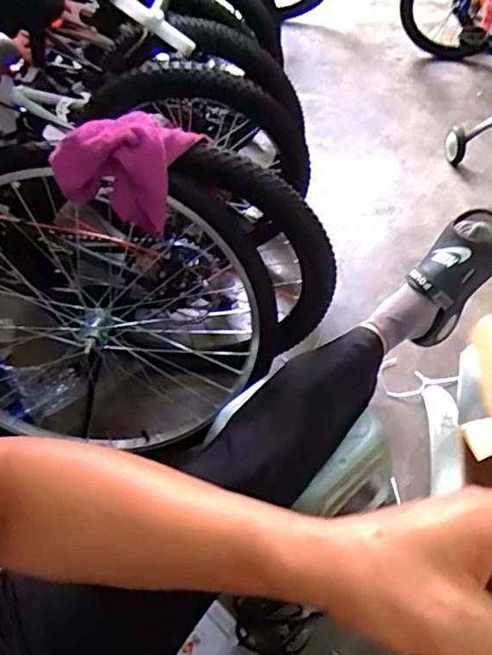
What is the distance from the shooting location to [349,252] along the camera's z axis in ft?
4.792

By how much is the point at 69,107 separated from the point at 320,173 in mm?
769

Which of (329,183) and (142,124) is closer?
(142,124)

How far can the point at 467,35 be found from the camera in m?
1.693

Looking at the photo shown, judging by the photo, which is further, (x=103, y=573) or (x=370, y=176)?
(x=370, y=176)

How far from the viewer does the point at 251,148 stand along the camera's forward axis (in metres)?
1.629

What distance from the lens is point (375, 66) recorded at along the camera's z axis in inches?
89.60

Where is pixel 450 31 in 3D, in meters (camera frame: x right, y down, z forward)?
(0.879, -1.259, 2.292)

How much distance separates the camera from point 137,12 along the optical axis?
114.5 centimetres

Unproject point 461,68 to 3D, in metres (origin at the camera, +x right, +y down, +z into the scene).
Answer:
(0.890, -1.064, 2.200)

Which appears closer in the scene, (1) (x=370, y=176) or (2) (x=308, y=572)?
(2) (x=308, y=572)

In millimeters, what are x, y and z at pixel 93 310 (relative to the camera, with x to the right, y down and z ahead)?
(-237, -25, 923)

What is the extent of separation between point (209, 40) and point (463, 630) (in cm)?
126.8

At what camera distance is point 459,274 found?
87.1cm

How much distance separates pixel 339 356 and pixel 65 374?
59.3cm

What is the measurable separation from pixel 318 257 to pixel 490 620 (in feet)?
2.504

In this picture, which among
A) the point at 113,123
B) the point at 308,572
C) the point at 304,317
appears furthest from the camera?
the point at 304,317

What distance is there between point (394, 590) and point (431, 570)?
1.8 cm

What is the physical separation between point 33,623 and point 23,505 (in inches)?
11.05

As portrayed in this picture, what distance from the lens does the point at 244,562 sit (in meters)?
0.270

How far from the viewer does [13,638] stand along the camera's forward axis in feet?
1.731

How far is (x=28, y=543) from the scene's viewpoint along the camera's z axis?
1.130 ft

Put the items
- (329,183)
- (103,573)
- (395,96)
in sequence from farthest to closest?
(395,96), (329,183), (103,573)
